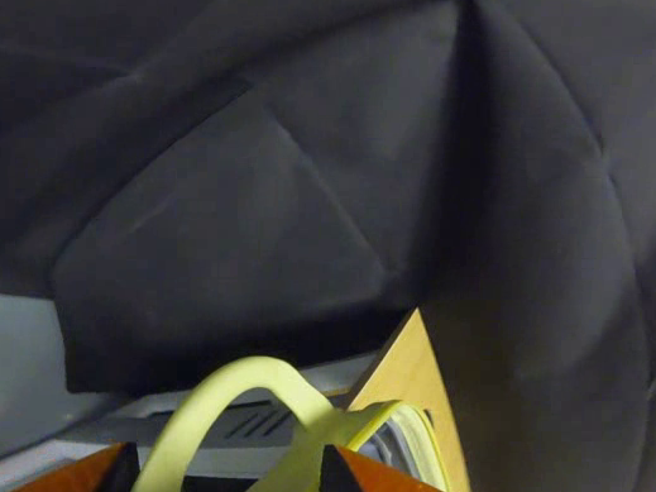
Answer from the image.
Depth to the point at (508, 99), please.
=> About 48.0 centimeters.
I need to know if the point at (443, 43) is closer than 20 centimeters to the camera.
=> No.
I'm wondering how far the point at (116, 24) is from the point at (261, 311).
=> About 53.1 centimeters.
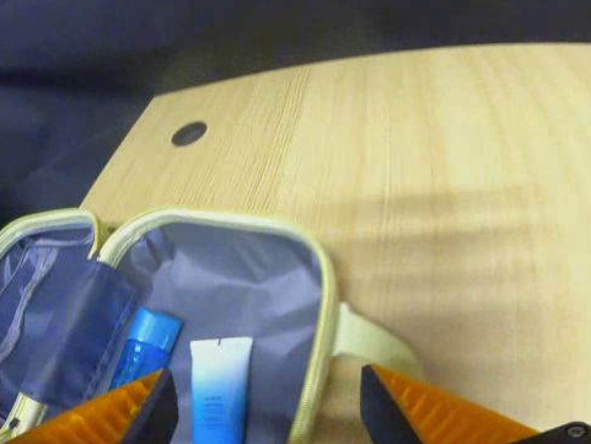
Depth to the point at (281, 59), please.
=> About 49.3 centimeters.
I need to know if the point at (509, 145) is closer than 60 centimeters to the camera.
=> Yes.
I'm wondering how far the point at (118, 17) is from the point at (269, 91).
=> About 24.5 centimeters.
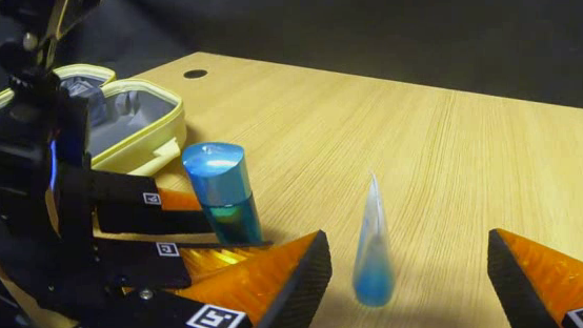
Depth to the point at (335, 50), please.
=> About 60.7 centimeters.
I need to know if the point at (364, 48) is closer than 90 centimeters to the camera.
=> Yes.
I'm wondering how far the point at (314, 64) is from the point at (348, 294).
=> About 52.7 centimeters.
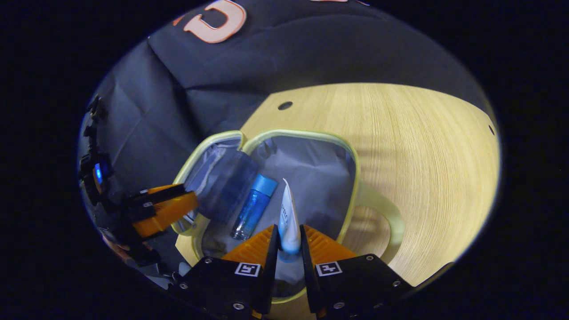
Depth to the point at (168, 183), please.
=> About 56.7 centimeters.
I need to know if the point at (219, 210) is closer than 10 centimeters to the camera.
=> No.
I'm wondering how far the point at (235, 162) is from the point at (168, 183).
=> About 64.2 centimeters.
